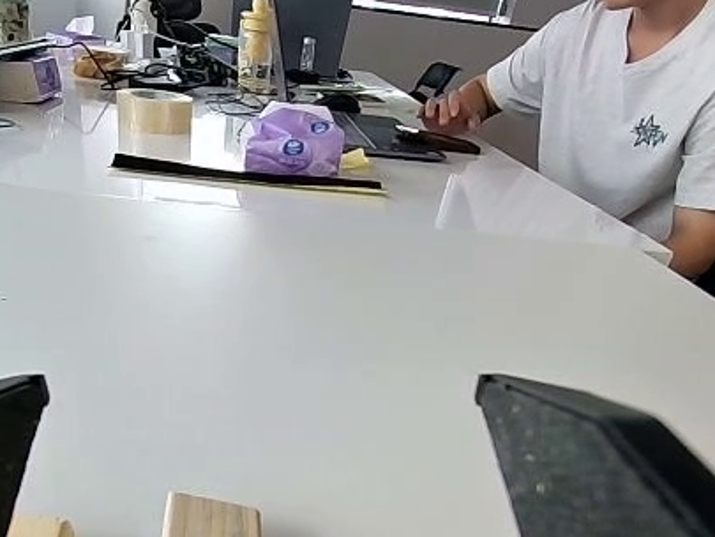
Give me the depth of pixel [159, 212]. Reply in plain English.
Depth: 49.7cm.
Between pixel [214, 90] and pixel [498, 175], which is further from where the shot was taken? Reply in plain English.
That's pixel [214, 90].
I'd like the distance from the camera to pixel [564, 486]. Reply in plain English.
Roughly 7.4cm from the viewpoint.
